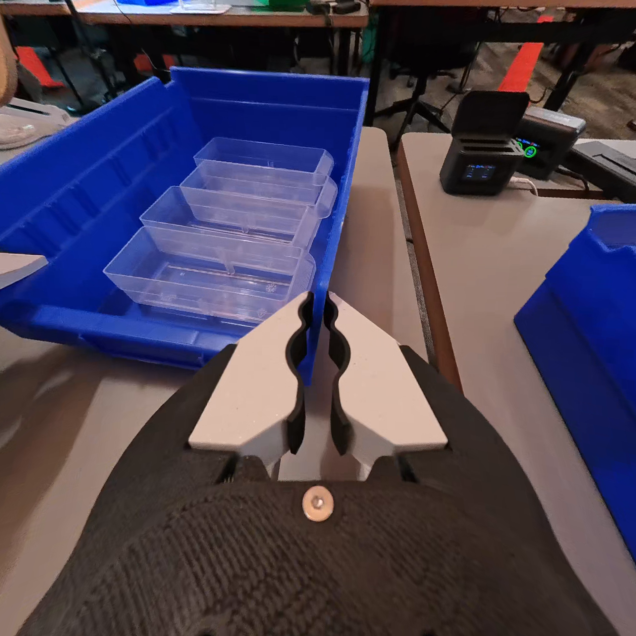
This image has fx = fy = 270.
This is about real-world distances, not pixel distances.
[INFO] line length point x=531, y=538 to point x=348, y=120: 14 inches
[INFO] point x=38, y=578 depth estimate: 5 inches
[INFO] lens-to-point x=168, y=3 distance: 47 inches
